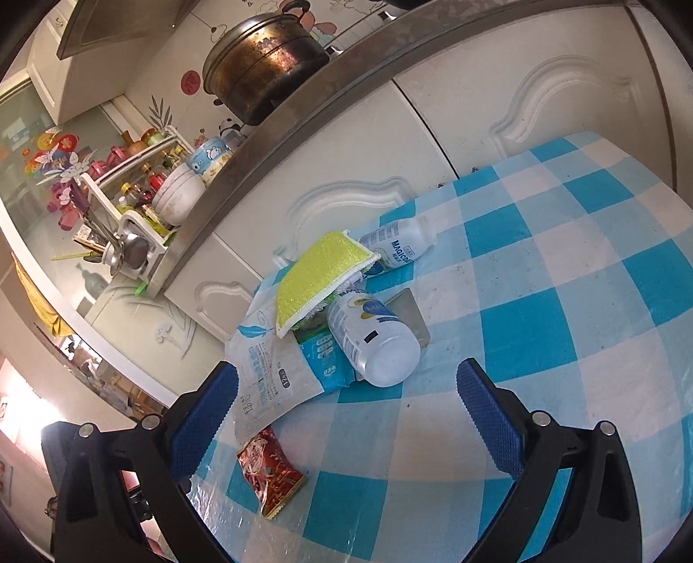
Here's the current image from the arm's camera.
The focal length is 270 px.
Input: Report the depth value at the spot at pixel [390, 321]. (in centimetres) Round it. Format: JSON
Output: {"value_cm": 15}
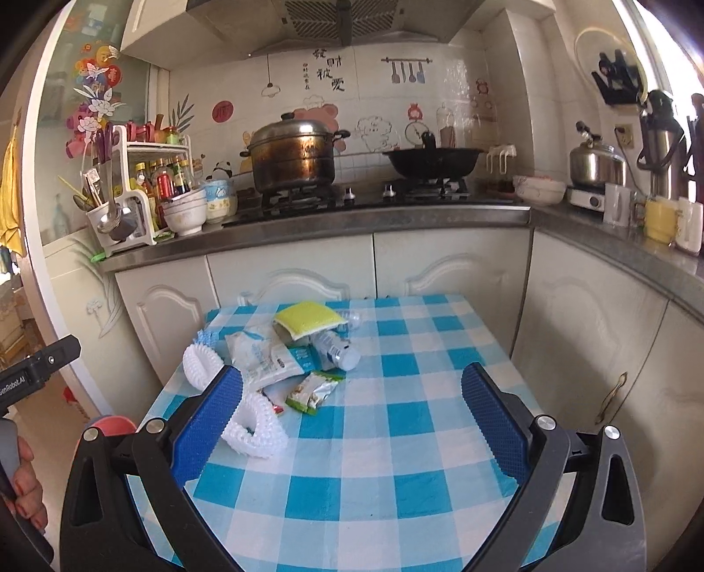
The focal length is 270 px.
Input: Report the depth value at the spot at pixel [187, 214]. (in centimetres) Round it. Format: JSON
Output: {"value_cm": 57}
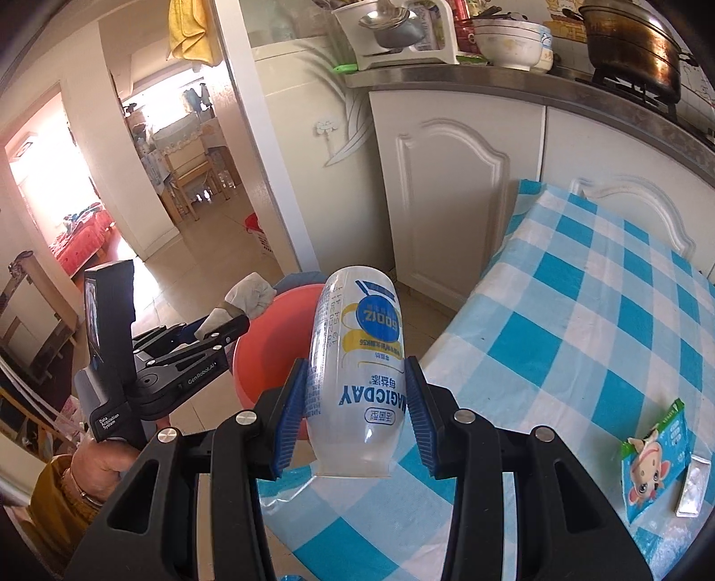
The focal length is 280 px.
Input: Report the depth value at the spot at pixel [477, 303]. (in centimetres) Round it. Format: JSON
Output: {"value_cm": 24}
